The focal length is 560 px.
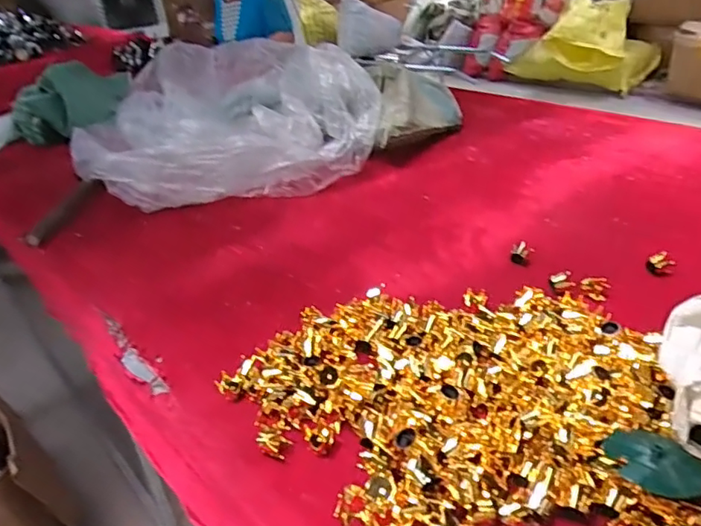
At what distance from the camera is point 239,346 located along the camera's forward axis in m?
0.682

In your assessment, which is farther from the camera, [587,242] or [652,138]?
[652,138]

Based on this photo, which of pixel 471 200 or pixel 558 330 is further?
pixel 471 200

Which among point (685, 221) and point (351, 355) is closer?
point (351, 355)

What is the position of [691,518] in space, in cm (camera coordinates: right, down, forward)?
(26.5, 19.8, 43.6)

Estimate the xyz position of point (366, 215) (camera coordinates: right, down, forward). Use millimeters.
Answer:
(29, -84, 999)

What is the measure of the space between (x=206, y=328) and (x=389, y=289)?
0.823 feet

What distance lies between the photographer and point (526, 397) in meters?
0.550

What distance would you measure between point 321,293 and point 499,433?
0.353m

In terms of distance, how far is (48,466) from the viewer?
1.258 metres

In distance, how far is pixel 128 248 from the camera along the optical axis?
0.801 meters

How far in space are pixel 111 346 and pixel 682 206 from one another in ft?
2.958

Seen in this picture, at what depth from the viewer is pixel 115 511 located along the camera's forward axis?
4.011 ft

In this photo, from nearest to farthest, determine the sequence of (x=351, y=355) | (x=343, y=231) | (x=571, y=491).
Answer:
(x=571, y=491), (x=351, y=355), (x=343, y=231)

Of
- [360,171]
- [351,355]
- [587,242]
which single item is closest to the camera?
[351,355]

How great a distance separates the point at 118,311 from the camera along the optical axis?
76.4 cm

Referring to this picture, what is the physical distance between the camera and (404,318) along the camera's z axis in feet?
2.264

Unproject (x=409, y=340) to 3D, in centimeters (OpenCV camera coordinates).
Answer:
(6.8, 8.9, 65.0)

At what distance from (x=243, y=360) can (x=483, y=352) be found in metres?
0.266

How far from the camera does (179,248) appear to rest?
85.2 cm

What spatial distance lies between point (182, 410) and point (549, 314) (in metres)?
0.431

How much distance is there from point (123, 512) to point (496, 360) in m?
1.005

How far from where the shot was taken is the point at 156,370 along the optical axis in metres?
0.667
